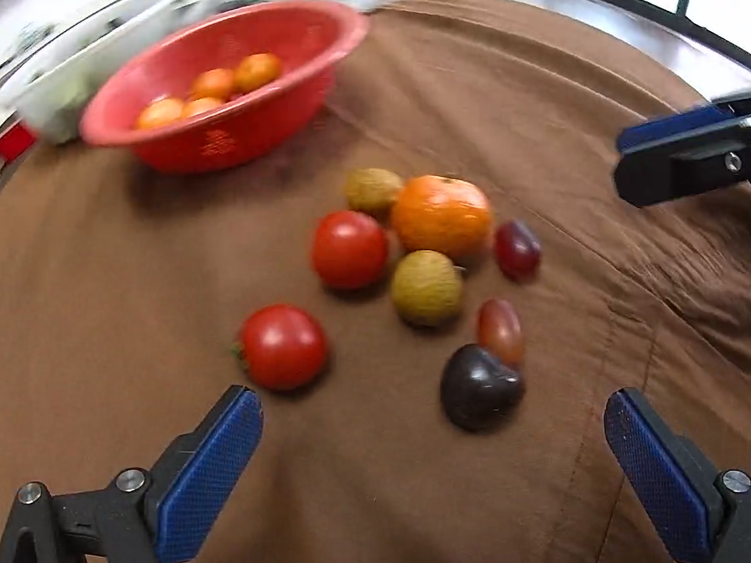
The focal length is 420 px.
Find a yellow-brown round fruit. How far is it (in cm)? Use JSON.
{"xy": [429, 288], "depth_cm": 15.4}
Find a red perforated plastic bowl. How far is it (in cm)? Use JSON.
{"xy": [311, 34], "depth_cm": 27.6}
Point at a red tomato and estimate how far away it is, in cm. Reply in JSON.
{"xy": [281, 344], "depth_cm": 13.9}
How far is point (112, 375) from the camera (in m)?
0.15
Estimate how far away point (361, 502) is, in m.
0.13
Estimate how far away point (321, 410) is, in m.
0.15
